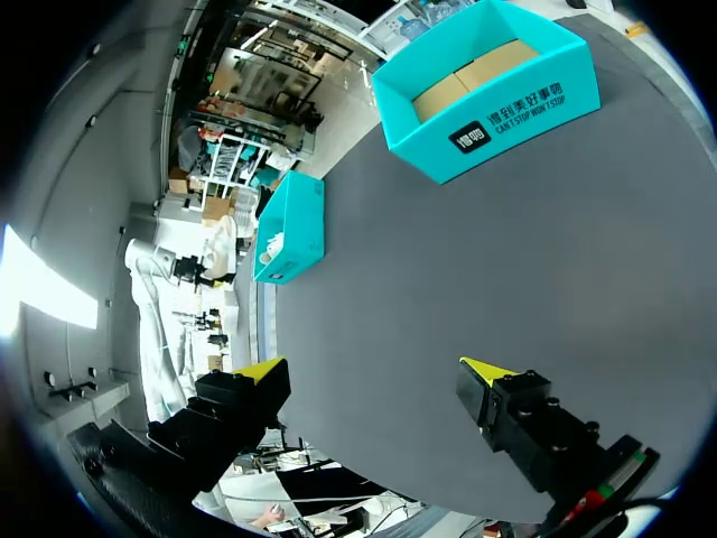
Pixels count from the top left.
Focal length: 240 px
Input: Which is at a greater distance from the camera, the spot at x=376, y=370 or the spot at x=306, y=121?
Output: the spot at x=306, y=121
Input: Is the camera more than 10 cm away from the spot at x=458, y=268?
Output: yes
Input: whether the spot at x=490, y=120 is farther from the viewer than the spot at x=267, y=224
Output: no
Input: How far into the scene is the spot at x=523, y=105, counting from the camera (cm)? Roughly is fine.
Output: approximately 22 cm
